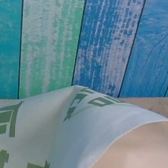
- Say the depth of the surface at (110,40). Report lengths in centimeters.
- 52.3 centimeters.
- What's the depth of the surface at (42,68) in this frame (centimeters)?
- 52.3 centimeters.
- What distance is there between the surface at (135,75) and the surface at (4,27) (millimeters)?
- 251 millimeters.
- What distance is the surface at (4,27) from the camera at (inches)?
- 18.3 inches.
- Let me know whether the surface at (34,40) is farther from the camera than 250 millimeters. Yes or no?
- Yes.
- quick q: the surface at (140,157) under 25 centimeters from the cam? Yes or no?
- Yes.
